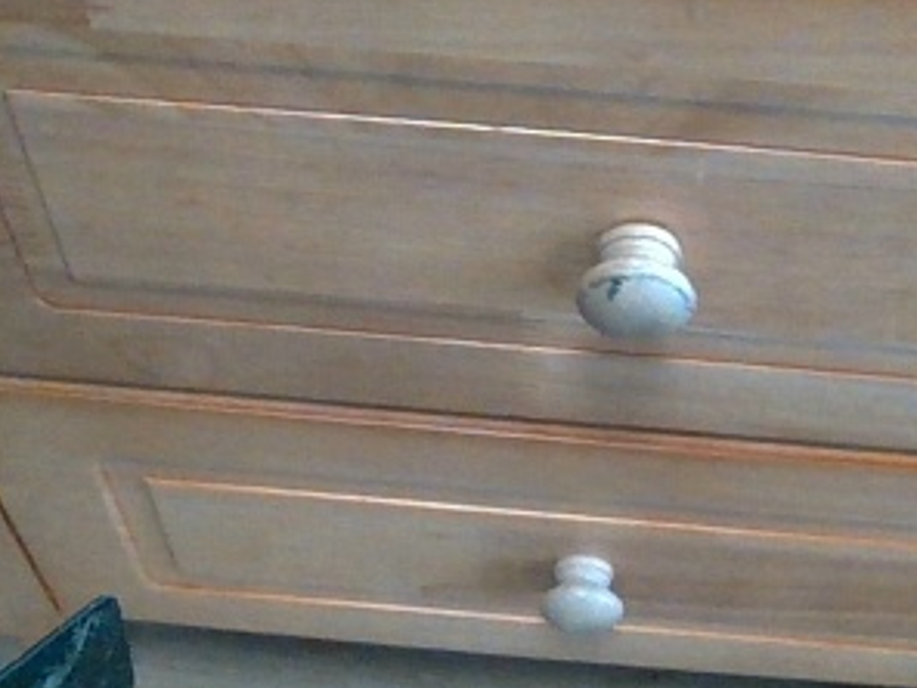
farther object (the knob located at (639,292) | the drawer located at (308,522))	The drawer
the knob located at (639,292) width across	2.3 cm
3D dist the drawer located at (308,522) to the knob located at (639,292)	16.4 cm
